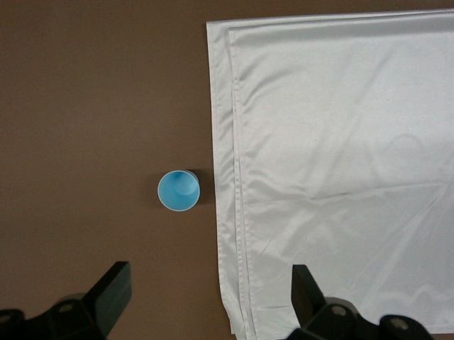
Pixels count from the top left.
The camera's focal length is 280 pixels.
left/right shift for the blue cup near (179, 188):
left: 9.6 cm
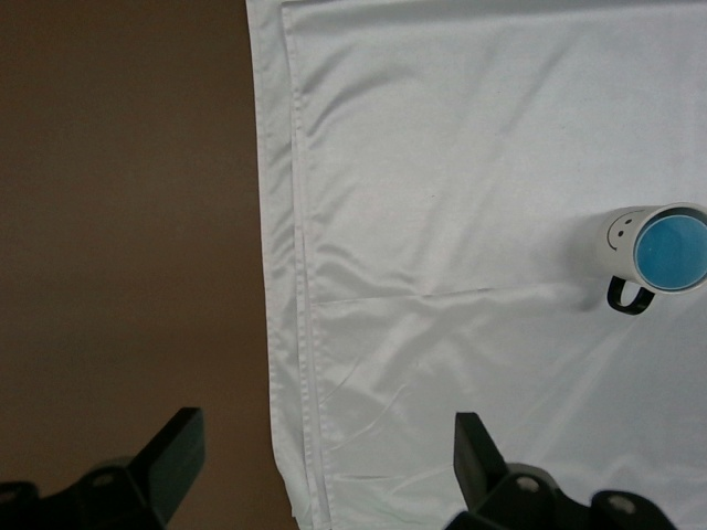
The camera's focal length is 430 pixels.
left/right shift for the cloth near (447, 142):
right: 11.8 cm
